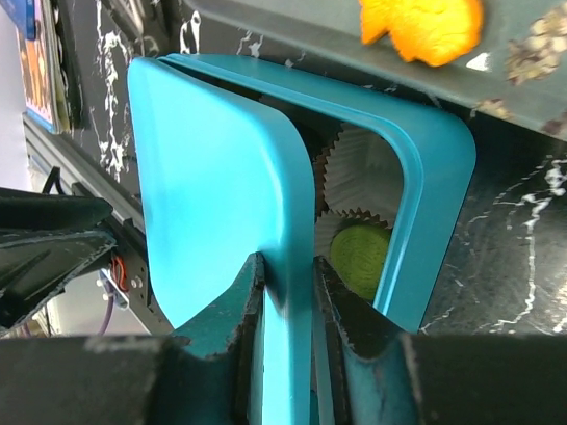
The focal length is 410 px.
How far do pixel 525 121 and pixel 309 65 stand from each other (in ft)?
0.410

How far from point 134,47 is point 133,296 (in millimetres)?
303

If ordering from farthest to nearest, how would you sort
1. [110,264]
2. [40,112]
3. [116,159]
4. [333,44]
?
[40,112] → [110,264] → [116,159] → [333,44]

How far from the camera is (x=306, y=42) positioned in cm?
21.1

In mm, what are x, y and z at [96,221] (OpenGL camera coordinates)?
(-130, -6, -285)

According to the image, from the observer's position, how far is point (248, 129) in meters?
0.134

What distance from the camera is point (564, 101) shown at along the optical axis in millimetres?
146

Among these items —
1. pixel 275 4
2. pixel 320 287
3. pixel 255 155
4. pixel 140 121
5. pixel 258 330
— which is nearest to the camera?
pixel 258 330

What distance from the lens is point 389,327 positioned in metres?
0.082

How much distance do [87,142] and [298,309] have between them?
17.73 inches

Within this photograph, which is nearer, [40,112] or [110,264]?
[110,264]

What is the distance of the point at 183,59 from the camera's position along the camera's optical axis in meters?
0.216

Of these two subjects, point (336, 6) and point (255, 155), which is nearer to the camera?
point (255, 155)

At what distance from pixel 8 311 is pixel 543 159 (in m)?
0.295

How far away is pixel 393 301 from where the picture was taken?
0.156 m

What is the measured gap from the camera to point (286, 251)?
0.424ft

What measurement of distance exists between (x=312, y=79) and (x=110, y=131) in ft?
1.030

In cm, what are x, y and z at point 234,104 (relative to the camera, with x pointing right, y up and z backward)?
(-1.7, 3.9, -14.6)

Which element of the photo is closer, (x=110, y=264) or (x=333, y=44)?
(x=333, y=44)

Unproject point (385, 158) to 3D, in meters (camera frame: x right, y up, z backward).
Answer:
(0.050, 0.027, -0.200)

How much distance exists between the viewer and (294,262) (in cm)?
13.1

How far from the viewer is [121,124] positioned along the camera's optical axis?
1.383ft

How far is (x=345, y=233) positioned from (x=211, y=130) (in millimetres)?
90
